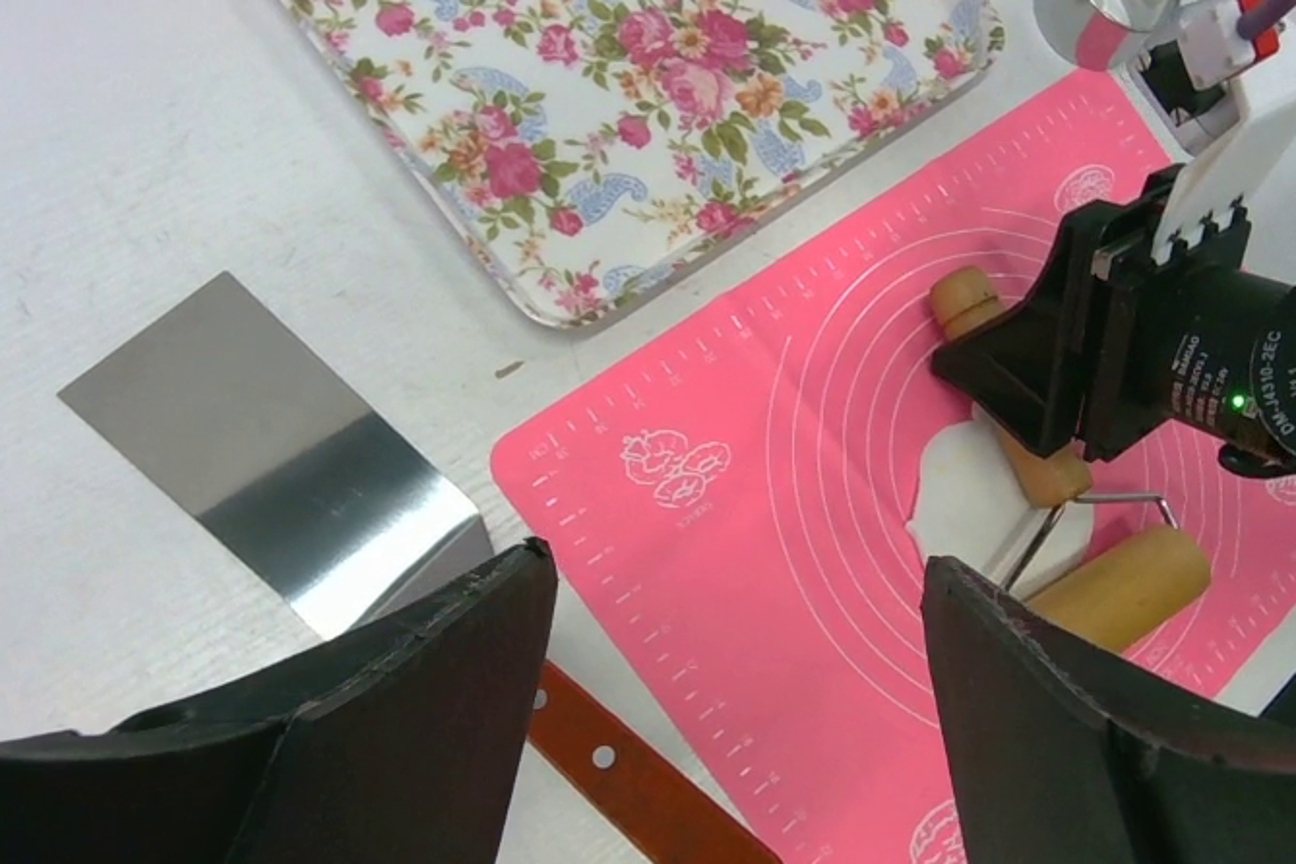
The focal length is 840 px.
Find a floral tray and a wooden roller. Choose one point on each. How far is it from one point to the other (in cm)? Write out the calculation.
Floral tray: at (605, 126), depth ~ 36.9 cm
Wooden roller: at (1145, 580), depth ~ 37.5 cm
Offset in the image plane ~ 31.4 cm
Depth offset = 37.5 - 36.9 = 0.6 cm
Total distance = sqrt(offset in the image plane**2 + depth offset**2) = sqrt(31.4**2 + 0.6**2) = 31.4 cm
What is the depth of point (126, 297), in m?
0.305
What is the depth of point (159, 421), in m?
0.302
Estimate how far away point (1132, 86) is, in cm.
47.1
